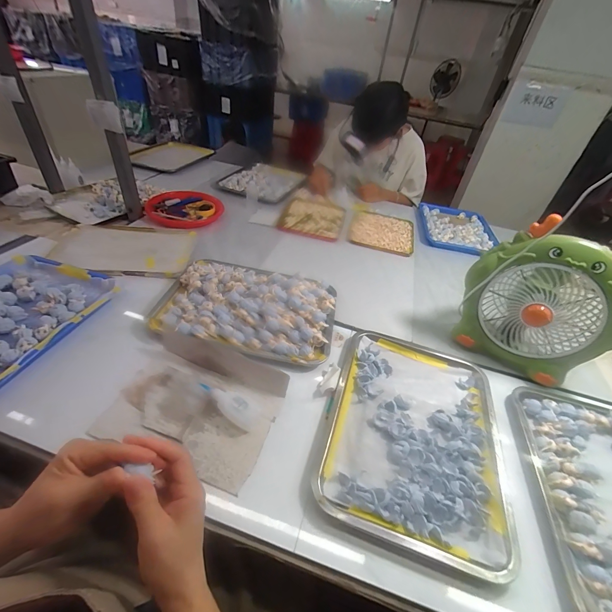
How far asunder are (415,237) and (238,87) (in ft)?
6.716

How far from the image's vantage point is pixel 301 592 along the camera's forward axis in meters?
0.584

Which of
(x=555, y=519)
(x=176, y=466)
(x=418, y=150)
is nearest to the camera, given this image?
(x=176, y=466)

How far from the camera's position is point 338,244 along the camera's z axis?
3.065 feet

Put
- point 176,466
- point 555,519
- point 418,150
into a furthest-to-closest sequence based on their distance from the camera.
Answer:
point 418,150
point 555,519
point 176,466

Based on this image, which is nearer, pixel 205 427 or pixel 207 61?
pixel 205 427

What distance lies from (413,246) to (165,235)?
743 mm

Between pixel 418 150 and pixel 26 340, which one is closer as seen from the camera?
pixel 26 340

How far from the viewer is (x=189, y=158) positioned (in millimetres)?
1209

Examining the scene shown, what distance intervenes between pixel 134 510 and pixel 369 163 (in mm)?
1329

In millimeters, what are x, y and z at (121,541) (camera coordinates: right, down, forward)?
(-257, 327, 430)

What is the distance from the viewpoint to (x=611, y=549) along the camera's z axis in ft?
1.255

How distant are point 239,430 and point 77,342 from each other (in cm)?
32.5

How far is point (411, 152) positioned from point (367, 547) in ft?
4.148

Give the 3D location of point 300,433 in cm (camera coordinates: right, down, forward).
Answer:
(-0.8, 19.4, 47.2)

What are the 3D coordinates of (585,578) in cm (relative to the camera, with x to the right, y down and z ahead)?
(32.9, 32.1, 36.4)

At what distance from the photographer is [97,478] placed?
0.899 ft

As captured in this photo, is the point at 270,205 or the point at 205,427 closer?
the point at 205,427

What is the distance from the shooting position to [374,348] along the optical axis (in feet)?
2.020

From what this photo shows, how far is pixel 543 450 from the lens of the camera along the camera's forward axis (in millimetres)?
481

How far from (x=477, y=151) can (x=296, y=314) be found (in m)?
2.484

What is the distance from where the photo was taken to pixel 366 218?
3.563 ft

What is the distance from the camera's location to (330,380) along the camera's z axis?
0.529 metres
